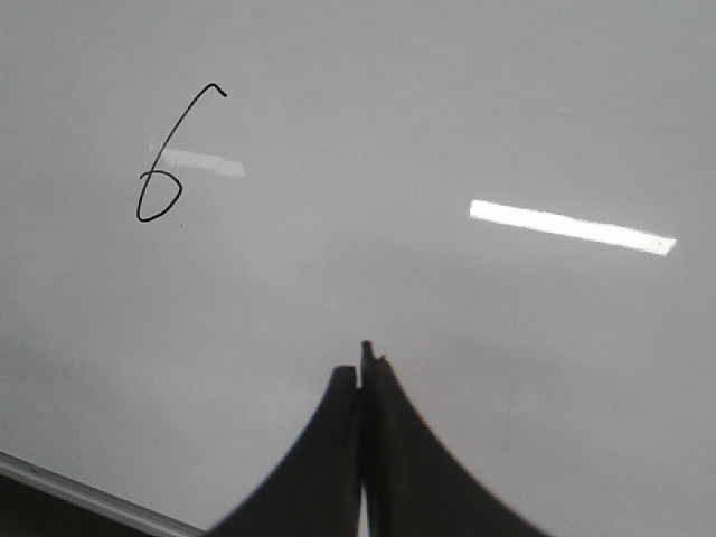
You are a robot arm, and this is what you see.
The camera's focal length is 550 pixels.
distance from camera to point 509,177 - 0.356 m
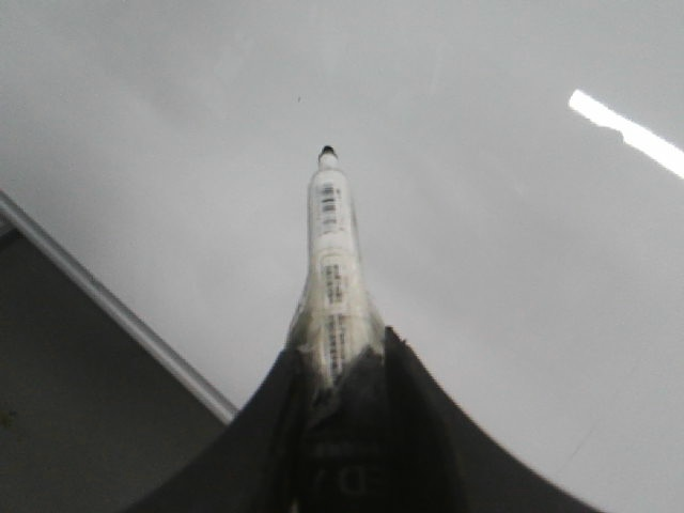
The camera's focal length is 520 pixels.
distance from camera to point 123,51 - 0.401 m
